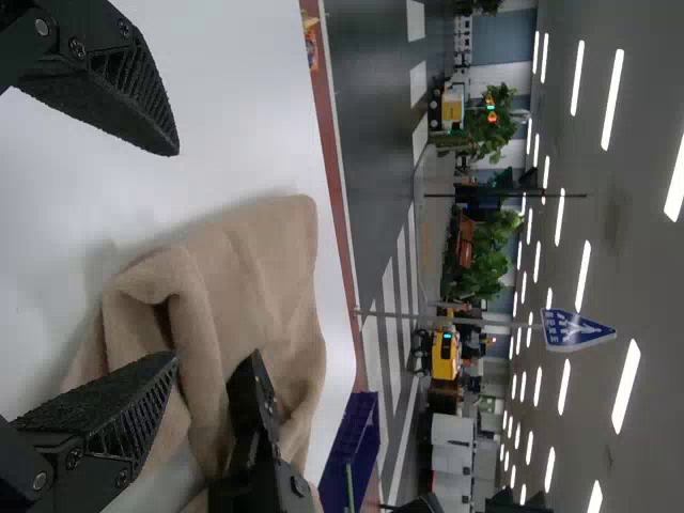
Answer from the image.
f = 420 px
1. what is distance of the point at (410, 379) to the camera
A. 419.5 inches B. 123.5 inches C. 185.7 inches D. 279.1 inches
D.
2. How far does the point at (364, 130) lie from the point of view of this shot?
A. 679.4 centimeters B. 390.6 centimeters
B.
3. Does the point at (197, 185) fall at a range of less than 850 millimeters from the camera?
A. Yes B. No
A.
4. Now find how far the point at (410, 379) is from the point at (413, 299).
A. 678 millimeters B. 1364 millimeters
B.
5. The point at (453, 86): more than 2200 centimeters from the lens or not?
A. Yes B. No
B.
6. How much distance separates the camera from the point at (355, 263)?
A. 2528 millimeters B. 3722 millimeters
B.
